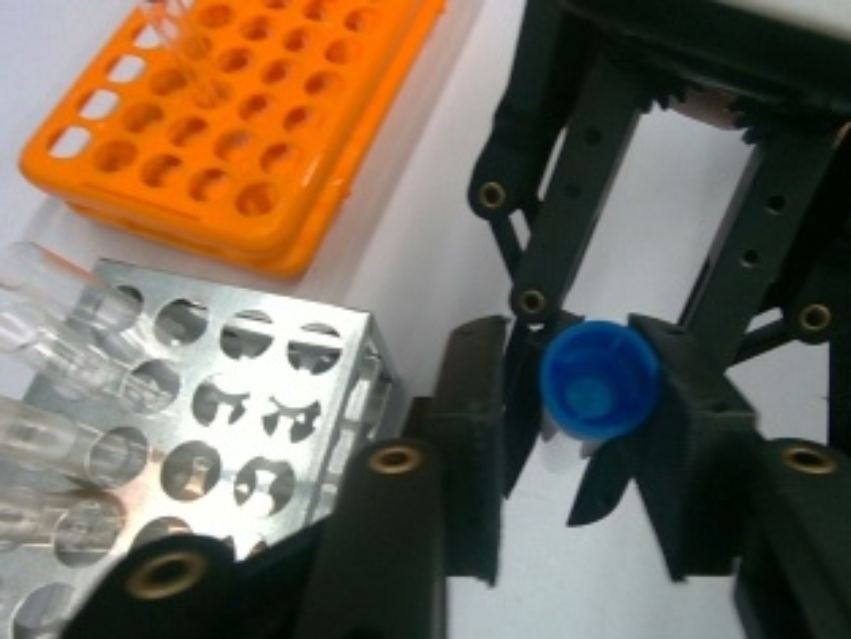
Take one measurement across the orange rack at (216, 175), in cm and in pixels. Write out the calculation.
Physical span ≈ 12.6 cm
Edge pixels: (118, 33), (360, 157)
Apparent span = sqrt((360 - 118)^2 + (157 - 33)^2) = 272 px
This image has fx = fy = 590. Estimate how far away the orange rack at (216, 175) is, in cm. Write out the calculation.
Depth = focal length * physical span / apparent span = 590 * 12.6 / 272 = 27.3 cm
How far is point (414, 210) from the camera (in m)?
0.307
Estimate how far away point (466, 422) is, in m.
0.073
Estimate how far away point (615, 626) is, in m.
0.239
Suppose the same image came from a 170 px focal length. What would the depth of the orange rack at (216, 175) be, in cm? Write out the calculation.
Depth = focal length * physical span / apparent span = 170 * 12.6 / 272 = 7.9 cm
